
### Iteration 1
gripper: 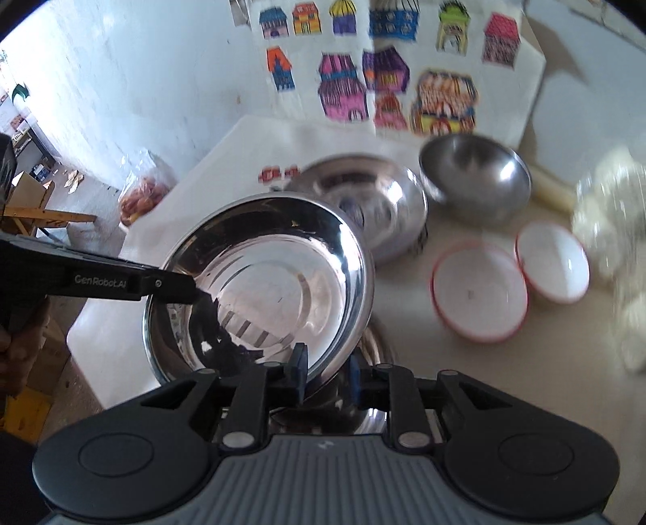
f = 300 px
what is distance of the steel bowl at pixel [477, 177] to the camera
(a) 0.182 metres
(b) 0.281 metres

b

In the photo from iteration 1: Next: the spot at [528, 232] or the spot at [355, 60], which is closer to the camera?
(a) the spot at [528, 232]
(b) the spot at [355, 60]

a

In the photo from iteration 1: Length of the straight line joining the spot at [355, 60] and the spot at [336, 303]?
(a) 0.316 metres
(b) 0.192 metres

a


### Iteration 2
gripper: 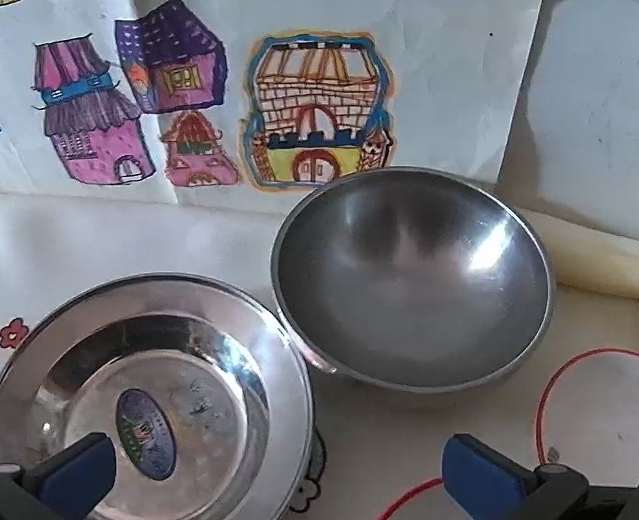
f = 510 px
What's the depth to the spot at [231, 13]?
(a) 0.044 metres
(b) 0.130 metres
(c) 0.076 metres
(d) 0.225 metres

d

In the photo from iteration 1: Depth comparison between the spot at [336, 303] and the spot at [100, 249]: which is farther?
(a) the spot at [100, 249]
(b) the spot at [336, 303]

a

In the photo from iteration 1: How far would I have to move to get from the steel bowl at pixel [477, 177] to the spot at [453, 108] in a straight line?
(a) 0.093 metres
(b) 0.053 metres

a

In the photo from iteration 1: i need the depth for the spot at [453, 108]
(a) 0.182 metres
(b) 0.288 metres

b

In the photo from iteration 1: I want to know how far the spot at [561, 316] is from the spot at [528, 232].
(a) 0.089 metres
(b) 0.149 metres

a

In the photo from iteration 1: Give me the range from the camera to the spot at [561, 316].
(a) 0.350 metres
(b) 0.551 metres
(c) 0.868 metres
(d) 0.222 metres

d

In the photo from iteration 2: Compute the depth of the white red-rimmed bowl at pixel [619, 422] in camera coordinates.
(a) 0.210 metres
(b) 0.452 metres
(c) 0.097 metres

a

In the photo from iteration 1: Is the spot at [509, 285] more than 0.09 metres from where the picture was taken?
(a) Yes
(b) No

a

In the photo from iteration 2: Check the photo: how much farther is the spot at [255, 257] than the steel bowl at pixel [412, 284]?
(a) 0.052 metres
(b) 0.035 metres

a

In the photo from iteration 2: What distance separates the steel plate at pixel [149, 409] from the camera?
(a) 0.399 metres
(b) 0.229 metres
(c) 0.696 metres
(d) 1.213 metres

b

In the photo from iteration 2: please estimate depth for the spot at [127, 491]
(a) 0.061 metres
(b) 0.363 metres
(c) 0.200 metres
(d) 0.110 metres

c

